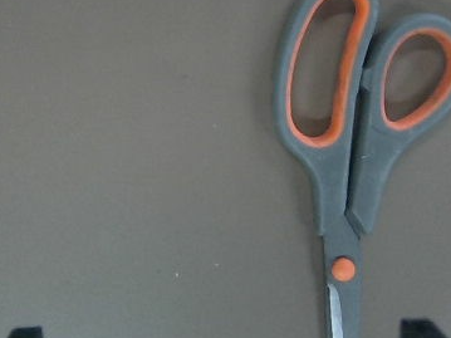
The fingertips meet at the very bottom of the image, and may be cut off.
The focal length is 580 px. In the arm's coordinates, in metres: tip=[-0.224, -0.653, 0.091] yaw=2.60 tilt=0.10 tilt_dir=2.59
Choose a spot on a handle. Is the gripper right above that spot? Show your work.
Handle: at (324, 153)
Where the gripper would land: (184, 241)
Offset right in the picture ≈ 0.056 m
Offset up in the picture ≈ 0.037 m
Picture right, in the arm's axes = (cos(yaw), sin(yaw)) = (cos(2.60), sin(2.60)) = (-0.857, 0.516)
Picture up, in the arm's axes = (-sin(yaw), cos(yaw)) = (-0.516, -0.857)
Move = offset right * picture right + offset up * picture up = 0.056 * (-0.857, 0.516) + 0.037 * (-0.516, -0.857) = (-0.067, -0.003) m
Target = tip + move = (-0.224, -0.653) + (-0.067, -0.003) = (-0.291, -0.656) m
Distance to move = sqrt((-0.067)^2 + (-0.003)^2) = 0.067 m
Lined up (within 0.02 m)? 0.067 >= 0.02, so no
